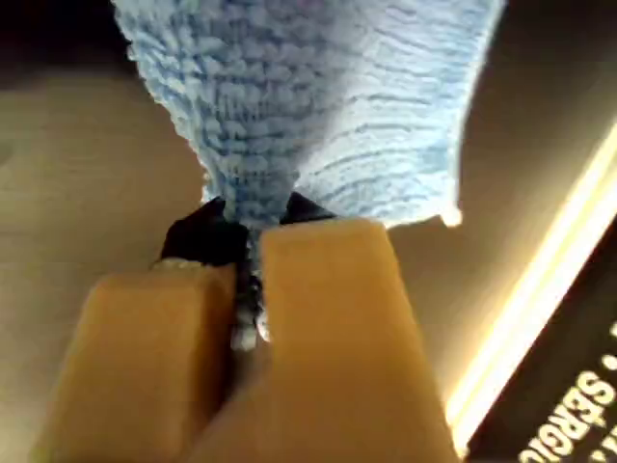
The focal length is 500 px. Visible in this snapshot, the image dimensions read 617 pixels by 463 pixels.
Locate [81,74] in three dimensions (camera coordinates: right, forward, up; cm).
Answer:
(-7.1, 14.5, 5.3)

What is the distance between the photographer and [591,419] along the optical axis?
17.06 inches

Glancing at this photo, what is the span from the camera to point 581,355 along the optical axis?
0.433 meters

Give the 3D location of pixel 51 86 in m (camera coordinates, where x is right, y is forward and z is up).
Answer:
(-0.079, 0.143, 0.049)

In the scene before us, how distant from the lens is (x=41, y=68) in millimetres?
139

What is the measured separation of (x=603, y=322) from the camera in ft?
1.366

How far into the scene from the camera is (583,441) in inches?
17.37

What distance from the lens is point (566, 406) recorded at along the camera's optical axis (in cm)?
45.0

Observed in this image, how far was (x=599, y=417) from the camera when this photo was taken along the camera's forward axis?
0.428 m

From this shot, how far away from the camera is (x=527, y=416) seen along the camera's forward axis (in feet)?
1.573

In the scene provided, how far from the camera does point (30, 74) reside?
0.139 m

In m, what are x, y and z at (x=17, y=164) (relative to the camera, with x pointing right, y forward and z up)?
(-0.093, 0.150, 0.027)
